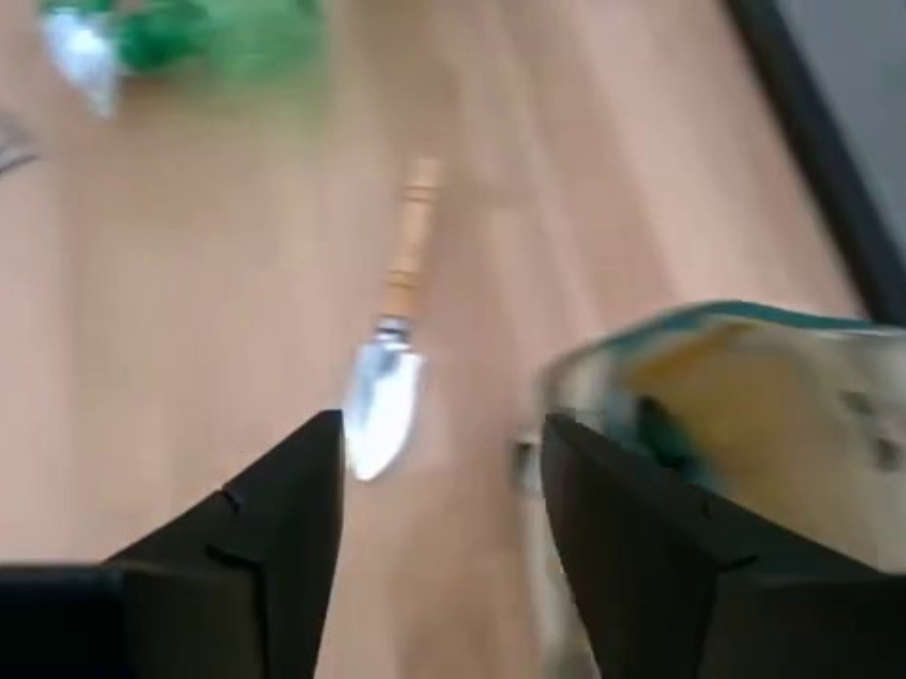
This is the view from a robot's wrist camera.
Question: How much should the hand move up or down, in its own frame, to line up with the pale wooden handle @ [421, 187]?
Answer: In the gripper's frame, the pale wooden handle @ [421, 187] sits relative to its pointing line, up or down, at 1.3 cm up.

Question: Distance the end effector must still advance to draw level with the wooden-handled trowel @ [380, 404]?
Answer: In the pointing direction, the distance still to close between the jaws and the wooden-handled trowel is 18.7 cm.

Question: Can you see if the wooden-handled trowel is left of the fingertips? True or false?
Answer: True.

Question: Along the direction of approach, how far does the pale wooden handle @ [421, 187] lie ahead of the tips?
Answer: For the fingertips to be even with the pale wooden handle @ [421, 187], the arm must advance 26.5 cm.

